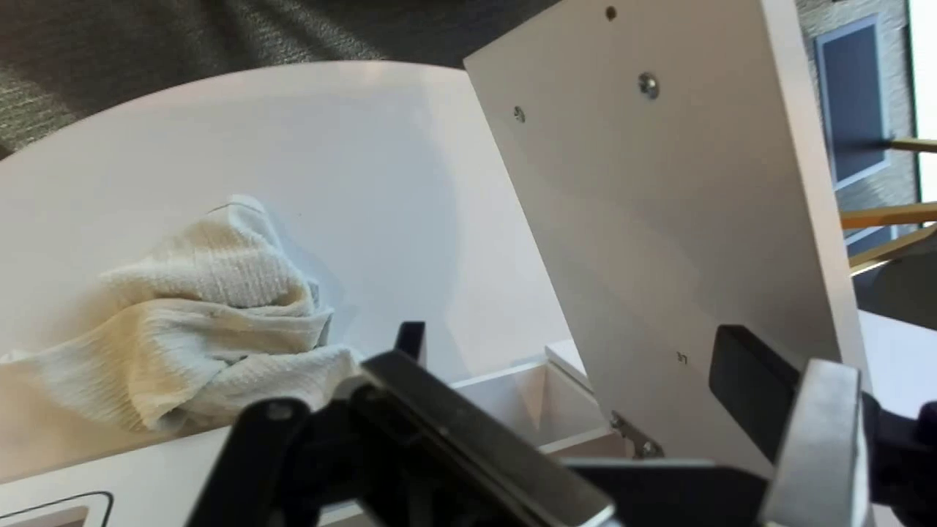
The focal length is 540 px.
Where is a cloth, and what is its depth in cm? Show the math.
Location: (209, 345)
Opposite edges: (86, 416), (310, 281)
Apparent size = √((310 - 86)² + (416 - 281)²) = 262 px
True size ≈ 17.7 cm
Depth = focal length · true size / apparent size = 540 · 17.7 / 262 = 36.5 cm
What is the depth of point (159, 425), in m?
0.37
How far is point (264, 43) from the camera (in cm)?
103.7
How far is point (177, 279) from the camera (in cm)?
36.3
